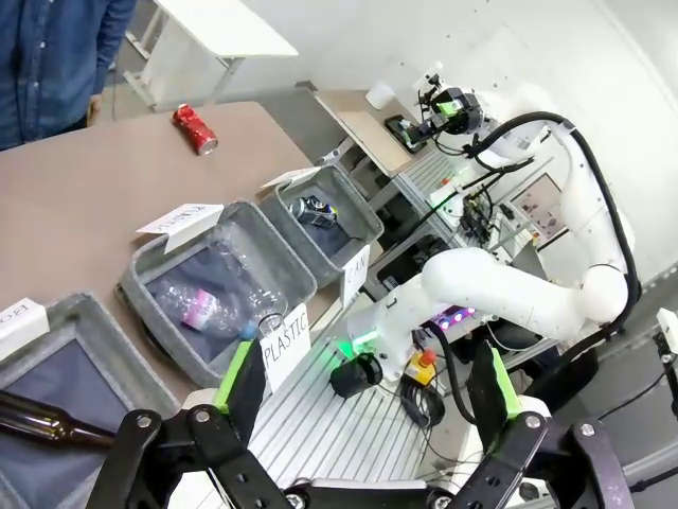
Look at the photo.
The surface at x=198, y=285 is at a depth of 63 centimeters.
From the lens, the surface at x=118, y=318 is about 51 centimeters away.
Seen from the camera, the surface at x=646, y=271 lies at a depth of 281 centimeters.
